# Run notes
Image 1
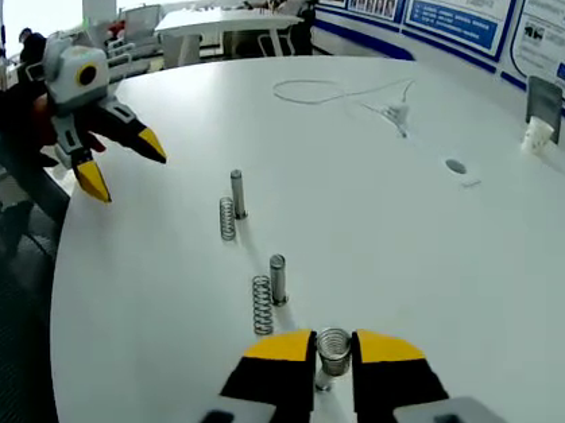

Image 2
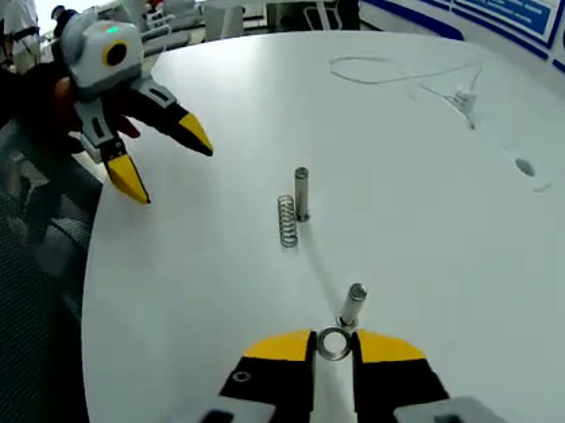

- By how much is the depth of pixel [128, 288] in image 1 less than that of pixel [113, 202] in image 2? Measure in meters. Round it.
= 0.06
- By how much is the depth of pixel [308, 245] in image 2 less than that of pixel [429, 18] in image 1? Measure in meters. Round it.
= 1.62
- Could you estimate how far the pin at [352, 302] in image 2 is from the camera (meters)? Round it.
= 0.16
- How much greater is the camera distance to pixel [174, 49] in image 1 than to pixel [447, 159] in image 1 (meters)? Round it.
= 1.63
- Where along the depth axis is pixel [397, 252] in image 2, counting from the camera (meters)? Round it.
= 0.24
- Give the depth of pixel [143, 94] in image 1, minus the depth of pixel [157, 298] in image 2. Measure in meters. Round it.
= 0.36
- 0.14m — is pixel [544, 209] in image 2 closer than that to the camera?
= No.
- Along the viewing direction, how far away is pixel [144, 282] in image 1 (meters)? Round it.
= 0.25
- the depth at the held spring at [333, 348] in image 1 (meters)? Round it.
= 0.11
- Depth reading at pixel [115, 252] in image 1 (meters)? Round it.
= 0.27
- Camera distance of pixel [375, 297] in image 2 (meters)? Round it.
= 0.22
